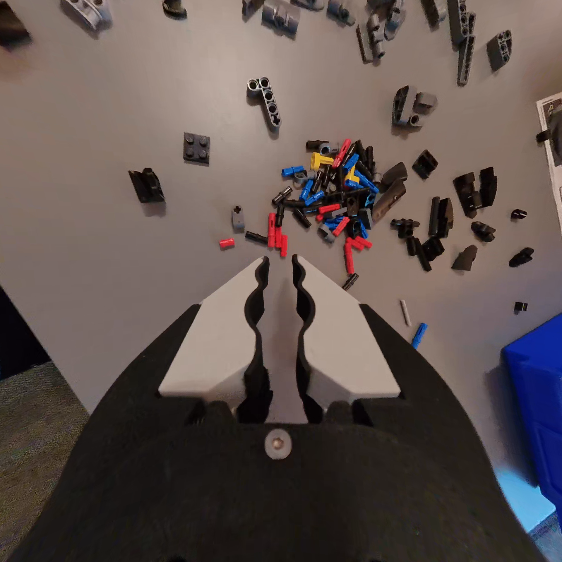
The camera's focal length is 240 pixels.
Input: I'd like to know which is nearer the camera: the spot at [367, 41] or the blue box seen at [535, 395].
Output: the spot at [367, 41]
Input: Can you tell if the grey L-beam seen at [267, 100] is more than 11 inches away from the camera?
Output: no
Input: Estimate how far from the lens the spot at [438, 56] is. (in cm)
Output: 18.7 centimeters
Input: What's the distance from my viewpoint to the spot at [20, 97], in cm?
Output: 13.3 centimeters
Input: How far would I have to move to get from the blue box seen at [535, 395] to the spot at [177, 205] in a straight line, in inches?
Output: 12.7 inches
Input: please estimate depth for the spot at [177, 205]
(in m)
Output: 0.156 meters
